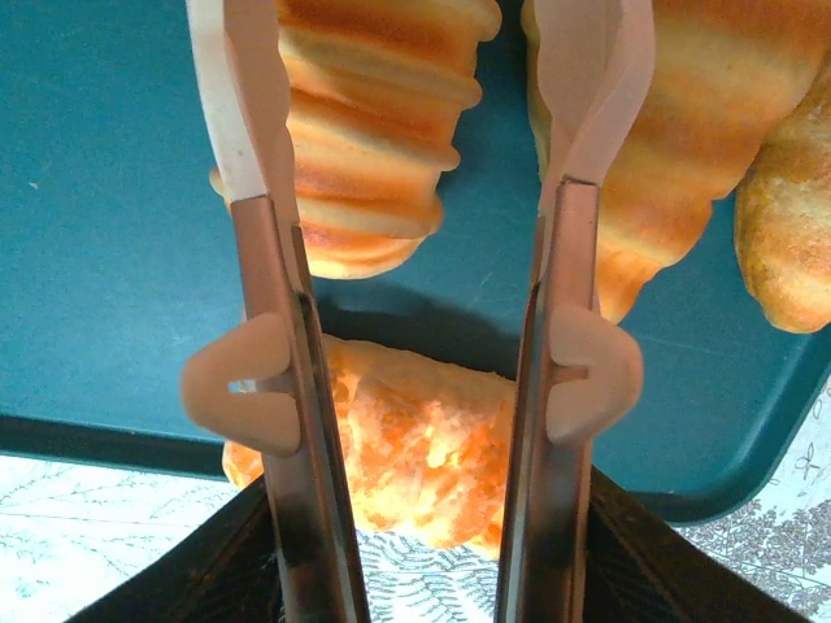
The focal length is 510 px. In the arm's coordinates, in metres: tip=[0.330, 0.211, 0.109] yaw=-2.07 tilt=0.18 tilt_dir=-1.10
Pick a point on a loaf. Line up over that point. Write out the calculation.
Loaf: at (416, 448)
Where the gripper would land: (398, 324)
Error right in the image ~ 0.002 m
Error up in the image ~ -0.025 m
Image right, in the arm's axes = (cos(yaw), sin(yaw)) = (cos(-2.07), sin(-2.07)) = (-0.479, -0.878)
Image up, in the arm's axes = (-sin(yaw), cos(yaw)) = (0.878, -0.479)
Move = error right * image right + error up * image up = 0.002 * (-0.479, -0.878) + (-0.025) * (0.878, -0.479) = (-0.023, 0.010) m
New position = tip + move = (0.330, 0.211) + (-0.023, 0.010) = (0.307, 0.221) m
Length of the move = sqrt((-0.023)**2 + 0.010**2) = 0.025 m
Lined up to begin with (within 0.02 m)? 0.025 >= 0.02, so no
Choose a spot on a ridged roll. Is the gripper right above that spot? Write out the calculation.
Ridged roll: at (370, 143)
Where the gripper would land: (398, 324)
Error right in the image ~ -0.008 m
Error up in the image ~ 0.062 m
Image right, in the arm's axes = (cos(yaw), sin(yaw)) = (cos(-2.07), sin(-2.07)) = (-0.479, -0.878)
Image up, in the arm's axes = (-sin(yaw), cos(yaw)) = (0.878, -0.479)
Move = error right * image right + error up * image up = -0.008 * (-0.479, -0.878) + 0.062 * (0.878, -0.479) = (0.058, -0.023) m
New position = tip + move = (0.330, 0.211) + (0.058, -0.023) = (0.388, 0.188) m
Length of the move = sqrt(0.058**2 + (-0.023)**2) = 0.062 m
Lined up (within 0.02 m)? 0.062 >= 0.02, so no
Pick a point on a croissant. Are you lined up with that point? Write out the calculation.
Croissant: at (709, 118)
Where the gripper would land: (398, 324)
Error right in the image ~ 0.077 m
Error up in the image ~ 0.067 m
Image right, in the arm's axes = (cos(yaw), sin(yaw)) = (cos(-2.07), sin(-2.07)) = (-0.479, -0.878)
Image up, in the arm's axes = (-sin(yaw), cos(yaw)) = (0.878, -0.479)
Move = error right * image right + error up * image up = 0.077 * (-0.479, -0.878) + 0.067 * (0.878, -0.479) = (0.022, -0.100) m
New position = tip + move = (0.330, 0.211) + (0.022, -0.100) = (0.352, 0.111) m
Length of the move = sqrt(0.022**2 + (-0.100)**2) = 0.102 m
Lined up (within 0.02 m)? 0.102 >= 0.02, so no
